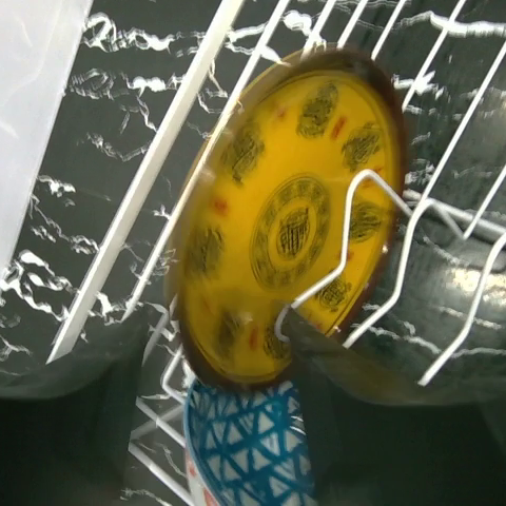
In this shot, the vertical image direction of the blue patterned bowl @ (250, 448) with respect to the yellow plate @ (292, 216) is down.
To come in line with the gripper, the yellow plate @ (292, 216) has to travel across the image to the left.
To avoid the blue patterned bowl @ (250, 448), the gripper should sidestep left.
